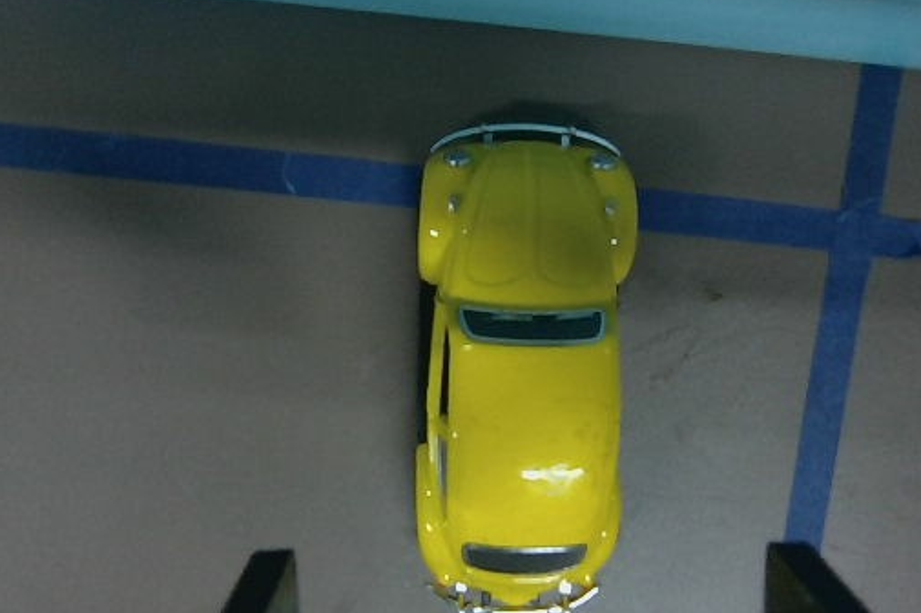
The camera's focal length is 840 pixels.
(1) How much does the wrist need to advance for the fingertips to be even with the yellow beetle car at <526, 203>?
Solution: 2.4cm
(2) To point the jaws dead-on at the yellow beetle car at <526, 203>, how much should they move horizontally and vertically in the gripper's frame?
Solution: 0.1cm right, 7.0cm up
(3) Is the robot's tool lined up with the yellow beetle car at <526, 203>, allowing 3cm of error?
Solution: no
